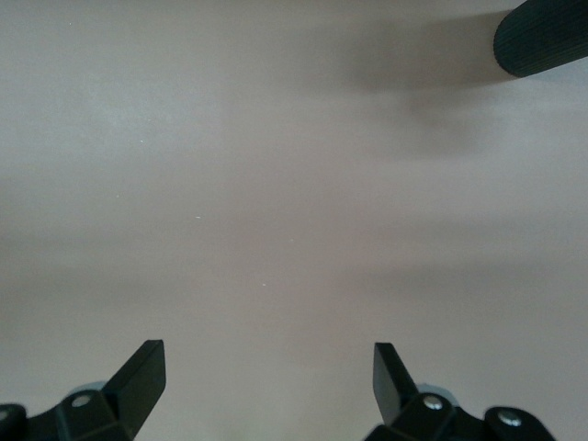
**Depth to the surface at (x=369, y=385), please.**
62.2 cm

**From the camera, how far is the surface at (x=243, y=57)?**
51.9 cm

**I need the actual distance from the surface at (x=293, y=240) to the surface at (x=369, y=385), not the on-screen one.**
29.5 cm

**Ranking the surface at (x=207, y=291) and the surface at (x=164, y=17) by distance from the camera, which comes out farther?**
The surface at (x=207, y=291)

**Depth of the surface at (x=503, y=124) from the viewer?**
53.1 cm

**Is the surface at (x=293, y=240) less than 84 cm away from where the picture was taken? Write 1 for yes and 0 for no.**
1

